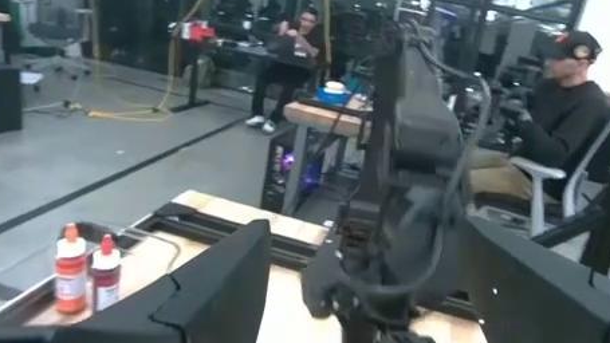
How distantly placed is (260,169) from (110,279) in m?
3.171

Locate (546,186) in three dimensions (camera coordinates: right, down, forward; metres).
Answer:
(1.321, 0.085, 2.291)

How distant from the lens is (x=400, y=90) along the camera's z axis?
448 millimetres

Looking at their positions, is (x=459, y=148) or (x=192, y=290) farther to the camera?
(x=459, y=148)

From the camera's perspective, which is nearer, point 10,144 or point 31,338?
point 31,338

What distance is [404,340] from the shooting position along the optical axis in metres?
0.354

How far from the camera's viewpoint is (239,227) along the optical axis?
34.67 inches

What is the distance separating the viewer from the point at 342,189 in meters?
3.019

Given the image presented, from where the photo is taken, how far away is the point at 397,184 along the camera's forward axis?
38.0 cm

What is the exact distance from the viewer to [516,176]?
90.19 inches

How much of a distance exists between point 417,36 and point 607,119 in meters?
2.181

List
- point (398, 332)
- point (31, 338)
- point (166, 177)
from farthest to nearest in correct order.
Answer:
point (166, 177), point (398, 332), point (31, 338)

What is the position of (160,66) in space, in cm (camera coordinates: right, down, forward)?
(-168.9, -123.6, 516.0)

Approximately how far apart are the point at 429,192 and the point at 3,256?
2.373 m

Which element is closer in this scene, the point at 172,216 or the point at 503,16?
the point at 172,216

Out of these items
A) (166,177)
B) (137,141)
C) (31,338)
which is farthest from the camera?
(137,141)

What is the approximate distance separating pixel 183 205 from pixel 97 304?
361mm

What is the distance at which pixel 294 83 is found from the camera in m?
4.429

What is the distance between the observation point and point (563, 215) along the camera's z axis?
7.588 ft

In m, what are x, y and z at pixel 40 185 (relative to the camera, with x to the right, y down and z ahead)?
(-1.670, 0.088, 2.843)

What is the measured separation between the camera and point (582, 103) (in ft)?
6.969

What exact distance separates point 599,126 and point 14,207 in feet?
10.628

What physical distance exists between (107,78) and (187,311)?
592.2 cm
